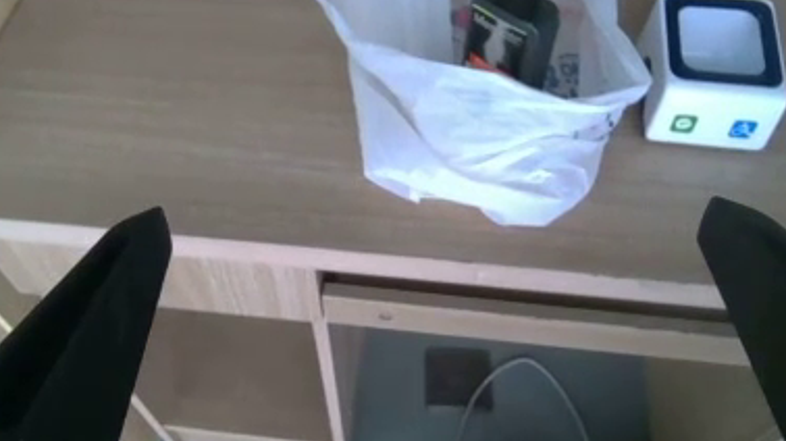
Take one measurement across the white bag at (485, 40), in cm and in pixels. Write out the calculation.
Real size ≈ 21.0 cm
Edge pixels: (351, 79), (613, 5)
Size in pixels = √((613 - 351)² + (79 - 5)²) = 272 px
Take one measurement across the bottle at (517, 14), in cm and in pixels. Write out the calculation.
Real size ≈ 6.2 cm
Edge pixels: (473, 3), (558, 24)
Size in pixels = √((558 - 473)² + (24 - 3)²) = 88 px
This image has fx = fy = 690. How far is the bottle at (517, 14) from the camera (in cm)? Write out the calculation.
Depth = focal length · real size / size in pixels = 690 · 6.2 / 88 = 48.6 cm
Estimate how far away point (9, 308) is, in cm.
66.9
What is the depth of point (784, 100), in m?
0.50
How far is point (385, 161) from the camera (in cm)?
47.6
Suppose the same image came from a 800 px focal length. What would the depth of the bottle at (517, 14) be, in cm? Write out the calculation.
Depth = focal length · real size / size in pixels = 800 · 6.2 / 88 = 56.4 cm
